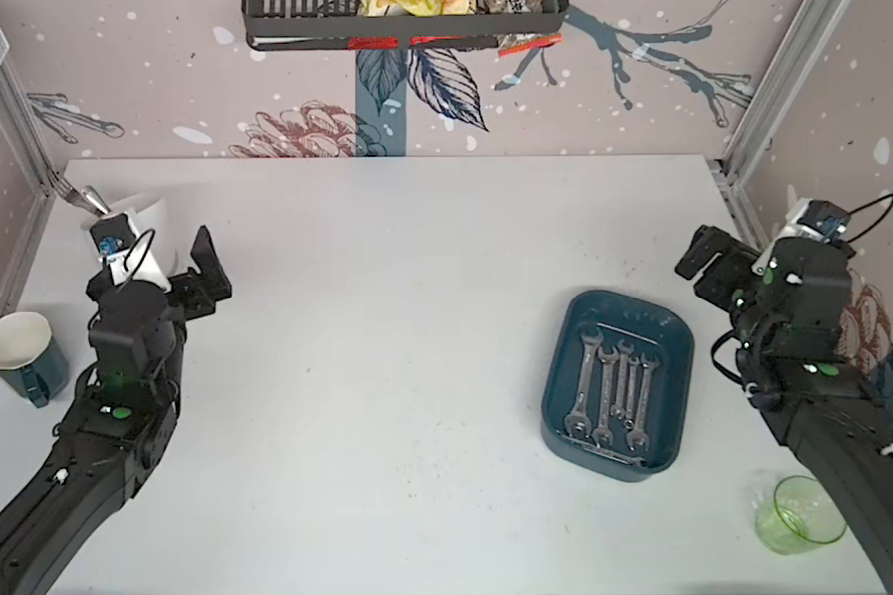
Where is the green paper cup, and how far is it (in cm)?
(19, 345), 93.4 cm
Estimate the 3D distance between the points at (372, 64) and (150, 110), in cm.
37.2
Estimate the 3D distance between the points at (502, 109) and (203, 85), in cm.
49.5
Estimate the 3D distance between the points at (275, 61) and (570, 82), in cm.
47.9
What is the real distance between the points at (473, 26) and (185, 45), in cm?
45.5
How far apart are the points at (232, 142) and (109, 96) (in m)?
0.212
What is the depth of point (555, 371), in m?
0.943
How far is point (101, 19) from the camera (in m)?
1.077
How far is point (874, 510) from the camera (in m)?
0.494
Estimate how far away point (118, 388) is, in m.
0.641
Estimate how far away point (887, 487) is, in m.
0.498
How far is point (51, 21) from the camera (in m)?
1.077
